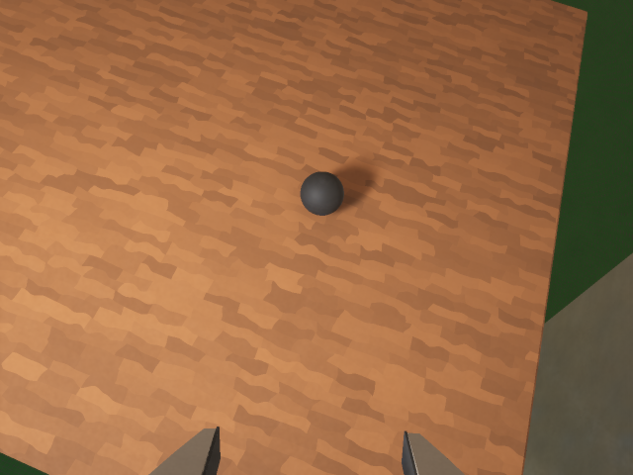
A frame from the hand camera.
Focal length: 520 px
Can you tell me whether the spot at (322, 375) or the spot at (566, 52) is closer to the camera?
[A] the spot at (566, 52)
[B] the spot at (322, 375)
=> B
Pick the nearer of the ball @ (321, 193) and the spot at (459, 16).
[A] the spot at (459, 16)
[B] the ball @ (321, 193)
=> B
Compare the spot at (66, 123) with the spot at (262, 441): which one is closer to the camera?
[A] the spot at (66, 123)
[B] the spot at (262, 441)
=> B
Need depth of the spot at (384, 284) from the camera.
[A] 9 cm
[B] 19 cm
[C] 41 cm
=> C
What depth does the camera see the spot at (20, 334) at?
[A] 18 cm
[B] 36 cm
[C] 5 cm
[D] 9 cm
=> B
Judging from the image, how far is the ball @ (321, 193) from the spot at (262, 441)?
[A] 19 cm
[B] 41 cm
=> A
